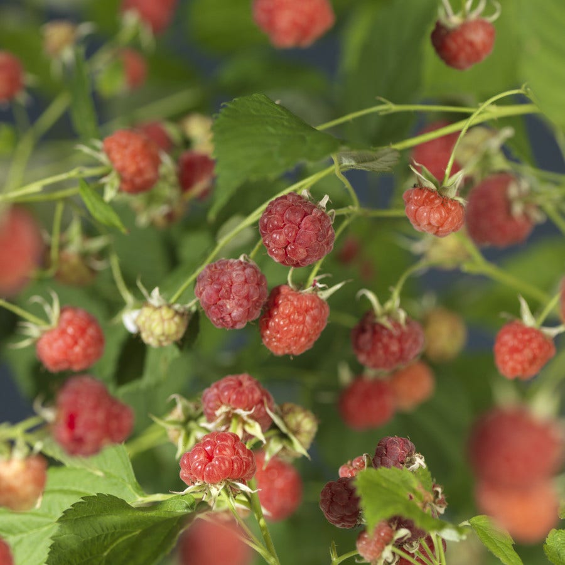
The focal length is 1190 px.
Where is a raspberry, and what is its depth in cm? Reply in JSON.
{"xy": [520, 508], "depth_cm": 23.7}
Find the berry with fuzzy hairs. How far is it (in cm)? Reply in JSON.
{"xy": [515, 446], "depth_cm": 25.4}
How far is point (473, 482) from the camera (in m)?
0.25
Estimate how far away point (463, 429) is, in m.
0.24
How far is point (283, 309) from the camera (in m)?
0.16
